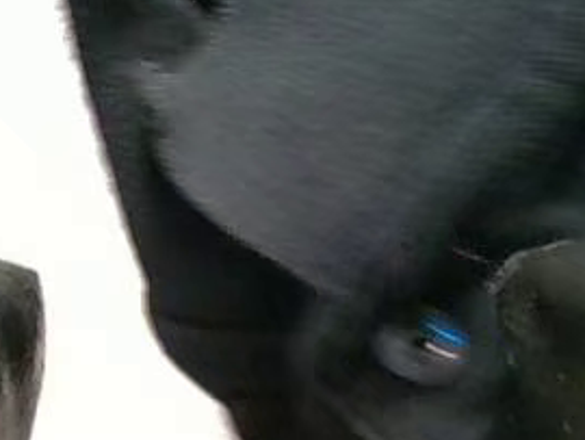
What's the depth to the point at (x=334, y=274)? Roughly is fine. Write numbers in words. one hundred four millimetres
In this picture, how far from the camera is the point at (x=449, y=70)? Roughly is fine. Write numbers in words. one hundred one millimetres
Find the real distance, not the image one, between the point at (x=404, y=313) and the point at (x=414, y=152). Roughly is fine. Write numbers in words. eighteen millimetres
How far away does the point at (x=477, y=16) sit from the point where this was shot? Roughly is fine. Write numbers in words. one hundred two millimetres
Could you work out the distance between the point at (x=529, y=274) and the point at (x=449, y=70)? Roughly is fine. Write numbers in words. twenty-four millimetres
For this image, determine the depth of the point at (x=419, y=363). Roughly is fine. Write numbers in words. one hundred four millimetres
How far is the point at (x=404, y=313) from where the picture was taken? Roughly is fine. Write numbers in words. one hundred three millimetres
